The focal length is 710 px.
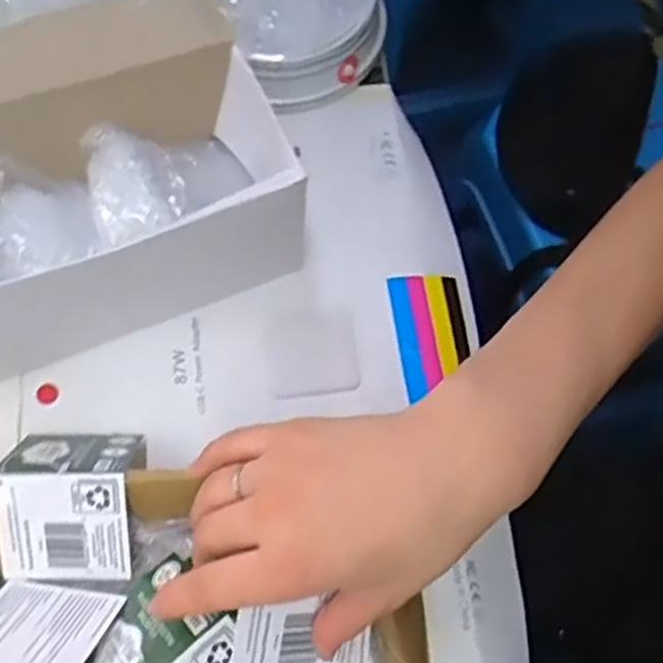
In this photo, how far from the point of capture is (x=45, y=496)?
0.36m

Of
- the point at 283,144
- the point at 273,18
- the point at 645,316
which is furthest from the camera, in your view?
the point at 273,18

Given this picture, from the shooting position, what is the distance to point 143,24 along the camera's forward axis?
17.00 inches

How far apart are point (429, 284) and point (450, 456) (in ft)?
0.68

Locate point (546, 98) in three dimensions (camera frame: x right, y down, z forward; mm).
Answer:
(356, -387, 1234)

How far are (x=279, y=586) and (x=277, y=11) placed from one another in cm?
39.4

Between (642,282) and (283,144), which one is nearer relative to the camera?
(642,282)

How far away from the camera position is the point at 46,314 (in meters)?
0.44

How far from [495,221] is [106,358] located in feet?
1.82

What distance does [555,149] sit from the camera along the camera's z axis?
1.31 metres

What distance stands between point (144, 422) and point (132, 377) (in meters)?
0.03

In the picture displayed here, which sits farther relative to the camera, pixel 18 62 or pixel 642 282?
pixel 18 62

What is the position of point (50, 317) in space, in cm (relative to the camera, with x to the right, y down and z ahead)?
(-18.0, -0.9, 44.4)

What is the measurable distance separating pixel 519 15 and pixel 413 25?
16.0 centimetres

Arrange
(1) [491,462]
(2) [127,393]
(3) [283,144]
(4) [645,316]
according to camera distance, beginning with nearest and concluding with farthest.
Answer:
(1) [491,462] → (4) [645,316] → (3) [283,144] → (2) [127,393]

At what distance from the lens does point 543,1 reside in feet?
3.43

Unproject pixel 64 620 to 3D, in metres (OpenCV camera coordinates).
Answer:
(-0.135, 0.146, 0.345)

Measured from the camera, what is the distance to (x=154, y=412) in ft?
1.46

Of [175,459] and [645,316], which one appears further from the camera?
[175,459]

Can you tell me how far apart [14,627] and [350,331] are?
0.26 meters

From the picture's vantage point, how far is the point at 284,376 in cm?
45.4

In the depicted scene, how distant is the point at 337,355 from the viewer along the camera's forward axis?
0.46 m

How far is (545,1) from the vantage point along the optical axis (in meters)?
1.05
